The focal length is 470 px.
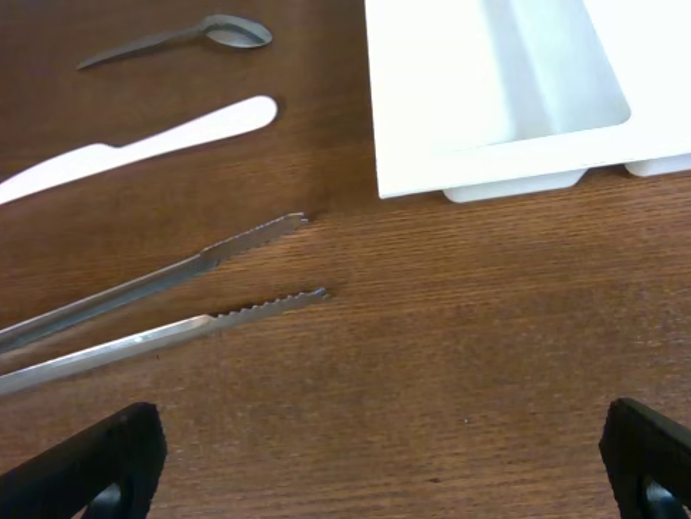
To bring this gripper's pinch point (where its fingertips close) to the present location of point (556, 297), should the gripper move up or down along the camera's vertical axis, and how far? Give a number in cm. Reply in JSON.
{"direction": "up", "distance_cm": 1.9}

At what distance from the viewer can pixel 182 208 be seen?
24.5cm

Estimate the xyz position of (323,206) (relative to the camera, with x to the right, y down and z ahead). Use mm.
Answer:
(-10, -25, 224)

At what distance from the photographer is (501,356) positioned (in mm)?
172

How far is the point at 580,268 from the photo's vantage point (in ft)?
0.591

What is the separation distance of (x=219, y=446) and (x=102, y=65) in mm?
266

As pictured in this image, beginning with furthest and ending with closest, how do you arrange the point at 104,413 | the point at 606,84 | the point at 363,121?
the point at 363,121, the point at 104,413, the point at 606,84

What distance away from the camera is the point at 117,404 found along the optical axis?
0.203m

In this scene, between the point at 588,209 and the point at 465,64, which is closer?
the point at 588,209

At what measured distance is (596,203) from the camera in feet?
0.627

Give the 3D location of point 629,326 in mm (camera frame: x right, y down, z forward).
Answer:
(107, 25, 166)

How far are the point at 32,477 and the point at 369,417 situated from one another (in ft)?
0.402

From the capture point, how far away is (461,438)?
0.163 metres

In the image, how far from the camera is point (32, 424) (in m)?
0.208

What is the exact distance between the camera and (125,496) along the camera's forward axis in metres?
0.087

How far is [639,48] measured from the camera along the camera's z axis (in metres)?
0.222

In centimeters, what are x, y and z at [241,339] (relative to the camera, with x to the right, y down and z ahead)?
(-4.4, 3.4, 20.2)

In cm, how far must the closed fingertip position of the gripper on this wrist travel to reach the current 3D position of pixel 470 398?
8.5

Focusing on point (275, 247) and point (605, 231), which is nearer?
point (605, 231)

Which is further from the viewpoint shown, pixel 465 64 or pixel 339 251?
pixel 465 64

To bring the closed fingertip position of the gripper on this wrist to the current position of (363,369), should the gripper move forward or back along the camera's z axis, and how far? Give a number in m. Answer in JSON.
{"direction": "forward", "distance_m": 0.088}

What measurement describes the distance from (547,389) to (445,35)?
199mm

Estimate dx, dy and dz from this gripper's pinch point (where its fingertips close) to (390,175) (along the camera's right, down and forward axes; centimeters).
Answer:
(0.9, -6.3, 6.8)

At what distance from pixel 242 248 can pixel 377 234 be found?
0.064 m

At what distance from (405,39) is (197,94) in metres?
0.145

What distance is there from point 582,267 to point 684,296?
38 mm

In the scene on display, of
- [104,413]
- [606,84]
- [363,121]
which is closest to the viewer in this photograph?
[606,84]
